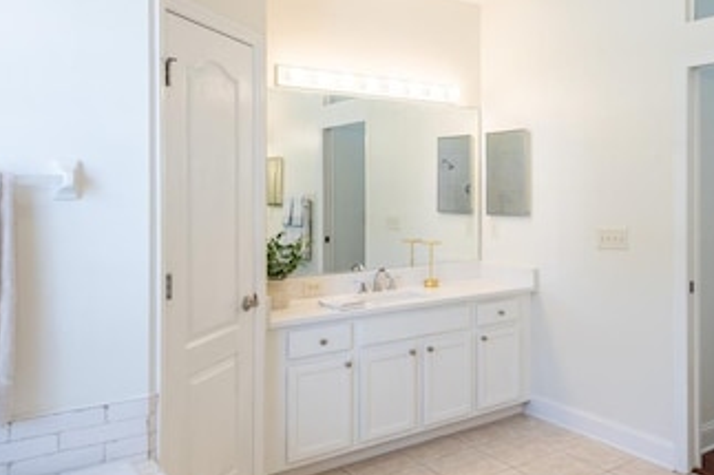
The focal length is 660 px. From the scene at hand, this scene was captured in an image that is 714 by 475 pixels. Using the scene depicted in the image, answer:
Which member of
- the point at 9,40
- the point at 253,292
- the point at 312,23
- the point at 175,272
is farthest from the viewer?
the point at 312,23

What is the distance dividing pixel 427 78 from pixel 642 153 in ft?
5.10

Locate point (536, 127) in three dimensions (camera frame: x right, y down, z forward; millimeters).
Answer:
(1132, -699, 3998)

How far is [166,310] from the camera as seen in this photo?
2487mm

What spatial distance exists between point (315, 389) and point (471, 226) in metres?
1.65

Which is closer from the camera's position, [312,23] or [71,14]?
[71,14]

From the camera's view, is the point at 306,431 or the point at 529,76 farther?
the point at 529,76

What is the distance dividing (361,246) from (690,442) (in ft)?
7.02

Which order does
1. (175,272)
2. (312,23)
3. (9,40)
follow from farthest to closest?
(312,23) > (175,272) > (9,40)

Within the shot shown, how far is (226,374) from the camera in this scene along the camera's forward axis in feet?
9.59

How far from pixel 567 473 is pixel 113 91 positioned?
2655mm

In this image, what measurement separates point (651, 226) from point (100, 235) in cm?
253

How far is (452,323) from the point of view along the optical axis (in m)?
3.78

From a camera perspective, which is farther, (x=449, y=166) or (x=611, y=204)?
(x=449, y=166)

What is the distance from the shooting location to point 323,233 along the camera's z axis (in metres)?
3.84

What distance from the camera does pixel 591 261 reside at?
143 inches

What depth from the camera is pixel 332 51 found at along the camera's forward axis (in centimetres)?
394

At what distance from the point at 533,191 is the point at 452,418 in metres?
1.49

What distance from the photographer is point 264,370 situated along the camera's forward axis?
10.5 feet

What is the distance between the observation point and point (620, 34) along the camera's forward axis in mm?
3385

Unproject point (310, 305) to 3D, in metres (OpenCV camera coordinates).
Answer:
(-0.22, 0.37, 3.65)

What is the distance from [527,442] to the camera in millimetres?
3688

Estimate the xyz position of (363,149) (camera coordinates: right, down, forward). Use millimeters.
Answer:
(63, -528, 3995)
